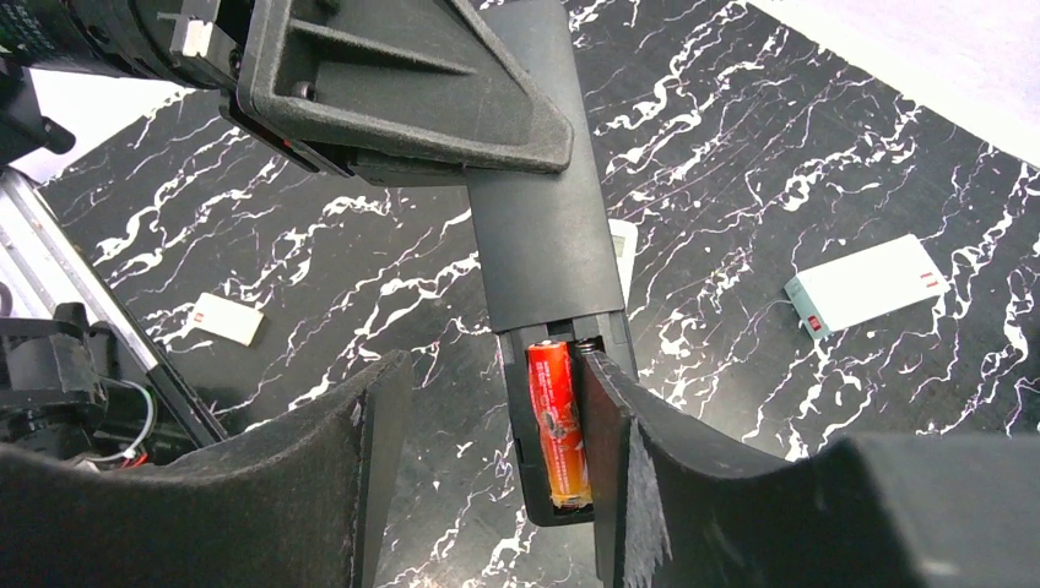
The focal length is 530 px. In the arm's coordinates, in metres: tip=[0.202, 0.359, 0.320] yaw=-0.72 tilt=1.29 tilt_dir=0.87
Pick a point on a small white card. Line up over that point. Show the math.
Small white card: pixel (222, 317)
Where the gripper would land: (492, 362)
Error right in the image ≈ -0.268 m
Error up in the image ≈ 0.132 m
Image right, in the arm's axes = (cos(yaw), sin(yaw)) = (cos(-0.72), sin(-0.72)) = (0.752, -0.659)
Image up, in the arm's axes = (-sin(yaw), cos(yaw)) = (0.659, 0.752)
Move = error right * image right + error up * image up = -0.268 * (0.752, -0.659) + 0.132 * (0.659, 0.752) = (-0.115, 0.276) m
Goal = tip + move = (0.202, 0.359) + (-0.115, 0.276) = (0.087, 0.635) m
Distance to move = sqrt((-0.115)^2 + 0.276^2) = 0.299 m
Lined up already (within 0.02 m)? 0.299 >= 0.02, so no
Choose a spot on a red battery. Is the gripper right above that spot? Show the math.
Red battery: pixel (553, 398)
Where the gripper would land: (492, 362)
Error right in the image ≈ 0.016 m
Error up in the image ≈ -0.012 m
Image right, in the arm's axes = (cos(yaw), sin(yaw)) = (cos(-0.72), sin(-0.72)) = (0.752, -0.659)
Image up, in the arm's axes = (-sin(yaw), cos(yaw)) = (0.659, 0.752)
Move = error right * image right + error up * image up = 0.016 * (0.752, -0.659) + (-0.012) * (0.659, 0.752) = (0.004, -0.020) m
Goal = tip + move = (0.202, 0.359) + (0.004, -0.020) = (0.206, 0.339) m
Distance to move = sqrt(0.004^2 + (-0.020)^2) = 0.02040 m
Lined up (within 0.02 m)? 0.02040 >= 0.02, so no
